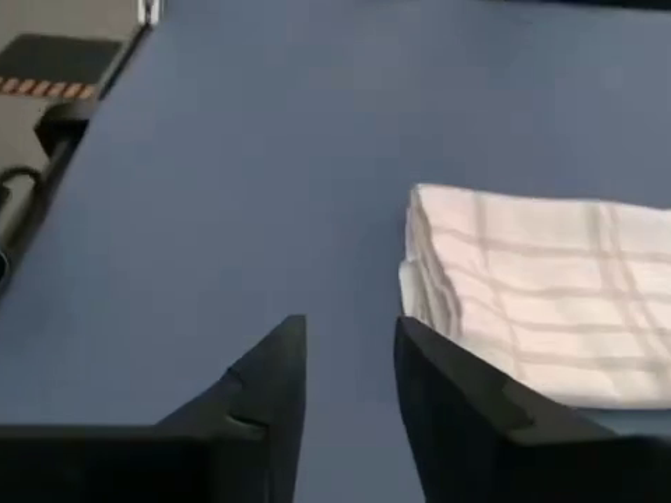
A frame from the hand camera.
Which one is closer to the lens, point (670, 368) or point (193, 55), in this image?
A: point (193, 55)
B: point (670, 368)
B
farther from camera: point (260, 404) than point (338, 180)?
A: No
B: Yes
A
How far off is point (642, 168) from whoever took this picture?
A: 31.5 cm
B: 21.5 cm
A
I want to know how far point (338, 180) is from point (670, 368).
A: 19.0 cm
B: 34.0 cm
A
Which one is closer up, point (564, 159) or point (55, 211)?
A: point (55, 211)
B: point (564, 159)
A
